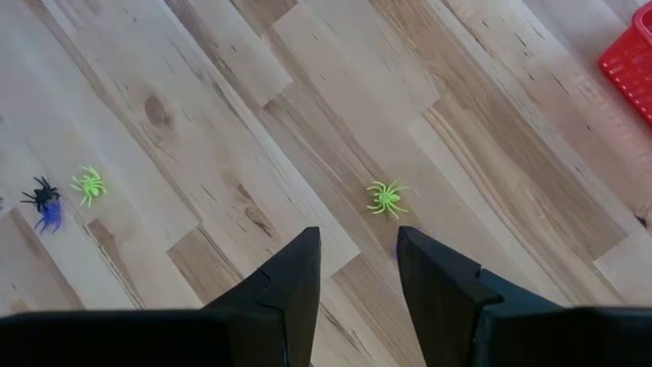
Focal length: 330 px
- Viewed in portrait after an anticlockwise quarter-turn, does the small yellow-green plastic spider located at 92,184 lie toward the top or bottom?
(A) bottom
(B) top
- A
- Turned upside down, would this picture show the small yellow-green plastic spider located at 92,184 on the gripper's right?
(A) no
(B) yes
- B
